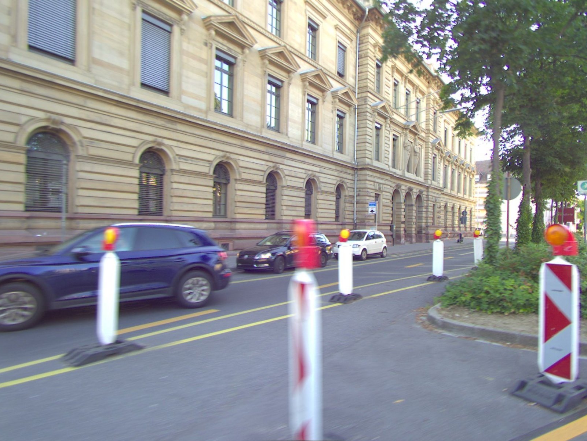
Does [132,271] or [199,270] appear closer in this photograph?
[132,271]

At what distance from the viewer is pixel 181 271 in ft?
23.3

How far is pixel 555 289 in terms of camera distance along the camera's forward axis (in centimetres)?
329

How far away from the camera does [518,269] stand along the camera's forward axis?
7038 mm

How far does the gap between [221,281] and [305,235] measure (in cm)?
591

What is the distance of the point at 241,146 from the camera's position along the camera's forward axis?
17511 mm

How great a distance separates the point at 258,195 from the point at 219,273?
11206 millimetres

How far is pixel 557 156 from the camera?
54.6 feet

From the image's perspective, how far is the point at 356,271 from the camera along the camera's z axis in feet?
37.9

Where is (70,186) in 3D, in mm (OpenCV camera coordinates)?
(-7274, -1059, 12066)

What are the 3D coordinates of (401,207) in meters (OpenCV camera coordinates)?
(9.67, -1.09, 32.07)

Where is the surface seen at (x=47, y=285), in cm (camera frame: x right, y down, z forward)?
(-387, 98, 581)

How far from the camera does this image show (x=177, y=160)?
14.8 meters

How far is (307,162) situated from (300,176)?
3.46 ft

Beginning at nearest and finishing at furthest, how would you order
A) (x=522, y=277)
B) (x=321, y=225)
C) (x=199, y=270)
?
1. (x=522, y=277)
2. (x=199, y=270)
3. (x=321, y=225)

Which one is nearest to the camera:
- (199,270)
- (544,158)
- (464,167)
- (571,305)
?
(571,305)

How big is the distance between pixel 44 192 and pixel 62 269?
7.16 m

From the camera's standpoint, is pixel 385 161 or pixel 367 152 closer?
pixel 367 152

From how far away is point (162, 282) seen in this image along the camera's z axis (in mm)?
6868

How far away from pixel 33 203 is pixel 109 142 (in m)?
2.93

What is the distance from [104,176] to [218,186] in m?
6.03

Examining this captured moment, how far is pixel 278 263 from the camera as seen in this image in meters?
13.1

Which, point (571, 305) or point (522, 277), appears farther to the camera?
point (522, 277)
